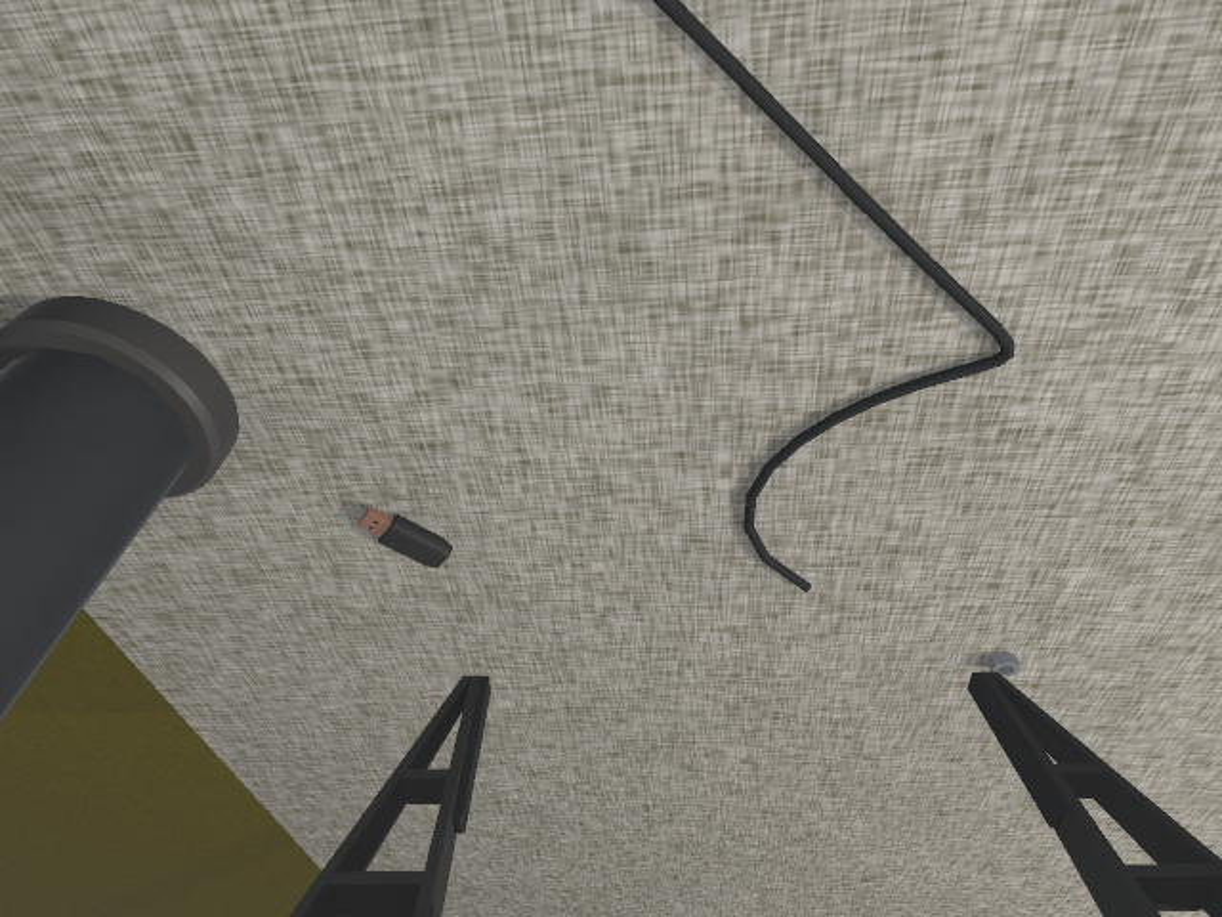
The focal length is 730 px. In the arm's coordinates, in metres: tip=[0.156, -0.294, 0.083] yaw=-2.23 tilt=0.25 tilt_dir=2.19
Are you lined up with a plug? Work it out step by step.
Plug: pixel (405, 537)
Going straight down, the gripper lands at: (705, 285)
Error right in the image ≈ -0.129 m
Error up in the image ≈ -0.128 m
Image right, in the arm's axes = (cos(yaw), sin(yaw)) = (cos(-2.23), sin(-2.23)) = (-0.612, -0.790)
Image up, in the arm's axes = (-sin(yaw), cos(yaw)) = (0.790, -0.612)
Move = error right * image right + error up * image up = -0.129 * (-0.612, -0.790) + (-0.128) * (0.790, -0.612) = (-0.022, 0.180) m
New position = tip + move = (0.156, -0.294) + (-0.022, 0.180) = (0.134, -0.114) m
Length of the move = sqrt((-0.022)^2 + 0.180^2) = 0.181 m
Lined up (within 0.02 m)? 0.181 >= 0.02, so no
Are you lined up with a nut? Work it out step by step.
Nut: pixel (1005, 663)
Going straight down, the gripper lands at: (705, 285)
Error right in the image ≈ 0.170 m
Error up in the image ≈ -0.207 m
Image right, in the arm's axes = (cos(yaw), sin(yaw)) = (cos(-2.23), sin(-2.23)) = (-0.612, -0.790)
Image up, in the arm's axes = (-sin(yaw), cos(yaw)) = (0.790, -0.612)
Move = error right * image right + error up * image up = 0.170 * (-0.612, -0.790) + (-0.207) * (0.790, -0.612) = (-0.268, -0.008) m
New position = tip + move = (0.156, -0.294) + (-0.268, -0.008) = (-0.112, -0.302) m
Length of the move = sqrt((-0.268)^2 + (-0.008)^2) = 0.268 m
Lined up (within 0.02 m)? 0.268 >= 0.02, so no
